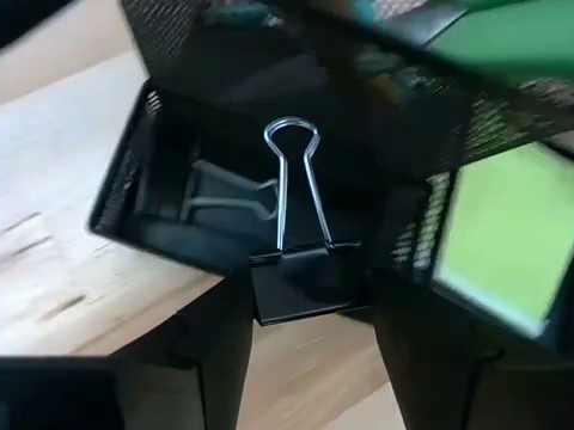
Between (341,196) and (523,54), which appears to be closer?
(523,54)

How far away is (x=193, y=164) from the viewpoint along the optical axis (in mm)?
149

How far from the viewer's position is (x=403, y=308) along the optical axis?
8.3cm

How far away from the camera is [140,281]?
0.150m

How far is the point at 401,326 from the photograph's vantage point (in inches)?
3.30

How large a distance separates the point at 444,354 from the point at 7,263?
152 mm

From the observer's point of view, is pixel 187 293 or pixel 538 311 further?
pixel 538 311

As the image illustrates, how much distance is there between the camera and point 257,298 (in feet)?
0.320

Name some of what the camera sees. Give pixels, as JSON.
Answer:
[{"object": "binder clip", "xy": [300, 244]}]

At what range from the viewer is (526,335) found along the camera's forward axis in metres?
0.173

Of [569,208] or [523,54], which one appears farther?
[569,208]

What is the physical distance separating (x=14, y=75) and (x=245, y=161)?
98mm

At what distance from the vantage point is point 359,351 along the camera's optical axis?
6.42 inches

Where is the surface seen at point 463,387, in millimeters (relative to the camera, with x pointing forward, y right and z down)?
(62, 28, 28)

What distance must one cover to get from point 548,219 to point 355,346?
0.112m

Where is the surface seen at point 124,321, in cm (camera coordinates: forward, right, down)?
(14.7, -6.3, 4.1)

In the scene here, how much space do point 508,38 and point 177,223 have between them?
116 millimetres

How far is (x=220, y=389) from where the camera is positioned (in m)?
0.068
